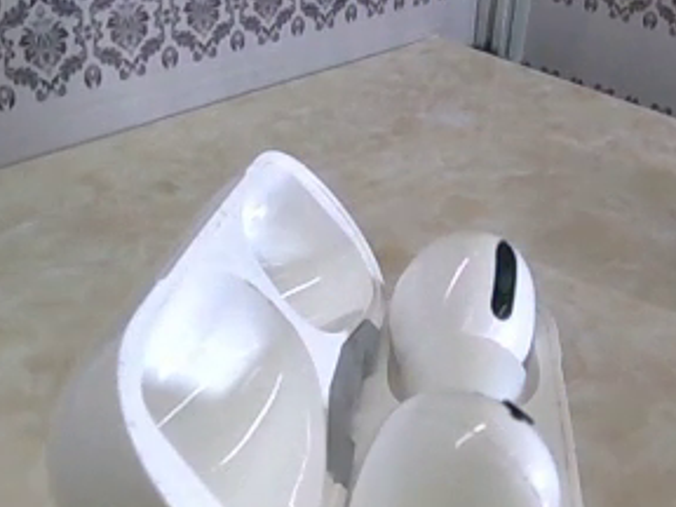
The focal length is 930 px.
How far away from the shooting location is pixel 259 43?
69.2 centimetres

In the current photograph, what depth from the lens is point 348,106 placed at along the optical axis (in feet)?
2.258

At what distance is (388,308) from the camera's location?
0.096 m

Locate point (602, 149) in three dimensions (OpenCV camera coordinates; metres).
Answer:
(0.190, -0.075, 0.647)

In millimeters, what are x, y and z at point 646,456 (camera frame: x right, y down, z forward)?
(130, 85, 377)

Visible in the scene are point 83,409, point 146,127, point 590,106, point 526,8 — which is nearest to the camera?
point 83,409

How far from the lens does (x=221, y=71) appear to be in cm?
67.7

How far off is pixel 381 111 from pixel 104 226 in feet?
0.796

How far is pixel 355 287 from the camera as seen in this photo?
9.9 cm

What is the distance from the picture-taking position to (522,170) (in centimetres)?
60.9

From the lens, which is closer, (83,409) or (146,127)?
(83,409)

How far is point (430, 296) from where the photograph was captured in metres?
0.091

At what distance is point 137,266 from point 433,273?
0.413m

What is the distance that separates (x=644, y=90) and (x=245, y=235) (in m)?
0.794

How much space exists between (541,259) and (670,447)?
0.154 m

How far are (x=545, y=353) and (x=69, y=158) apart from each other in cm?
53.9

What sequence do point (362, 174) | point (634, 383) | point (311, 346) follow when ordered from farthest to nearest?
point (362, 174) → point (634, 383) → point (311, 346)

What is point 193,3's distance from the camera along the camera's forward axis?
63.6 centimetres

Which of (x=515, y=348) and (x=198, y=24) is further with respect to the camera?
(x=198, y=24)

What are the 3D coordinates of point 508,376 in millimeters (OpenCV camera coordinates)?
(16, 12, 86)

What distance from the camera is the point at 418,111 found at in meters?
0.686

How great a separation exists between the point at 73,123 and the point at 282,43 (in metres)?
0.181

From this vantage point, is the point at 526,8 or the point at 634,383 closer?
the point at 634,383
